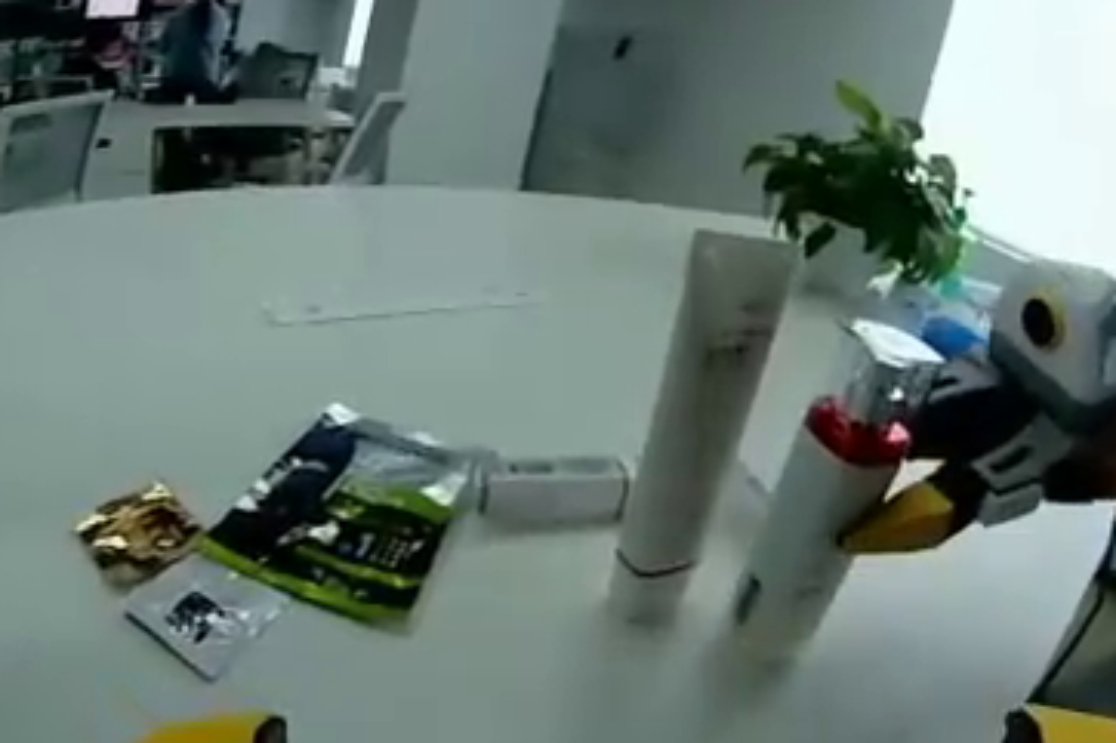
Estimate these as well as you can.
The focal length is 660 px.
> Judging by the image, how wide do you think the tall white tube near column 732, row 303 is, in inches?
Roughly 1.5 inches
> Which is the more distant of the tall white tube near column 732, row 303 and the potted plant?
The potted plant
